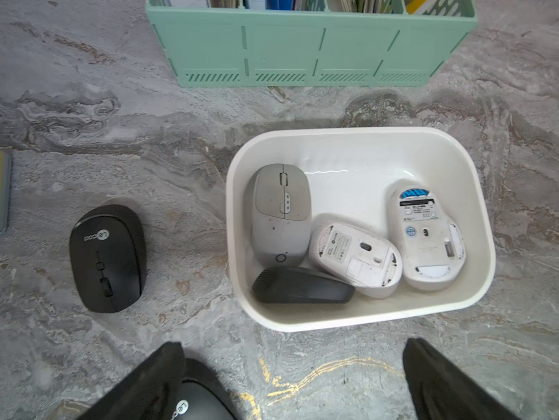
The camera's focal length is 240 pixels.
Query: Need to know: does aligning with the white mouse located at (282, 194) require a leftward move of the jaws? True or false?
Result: true
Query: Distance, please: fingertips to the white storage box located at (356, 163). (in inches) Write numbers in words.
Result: nine inches
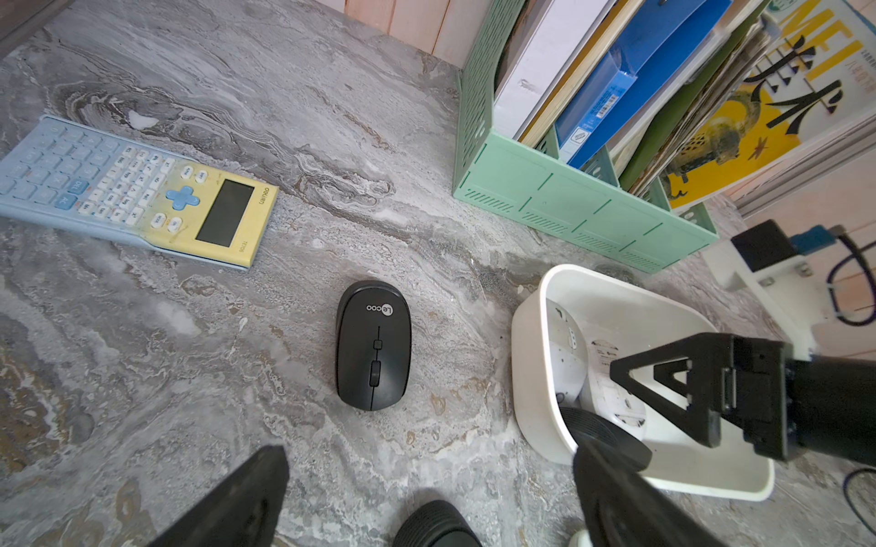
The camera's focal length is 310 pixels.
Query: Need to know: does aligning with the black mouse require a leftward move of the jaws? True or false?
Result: true
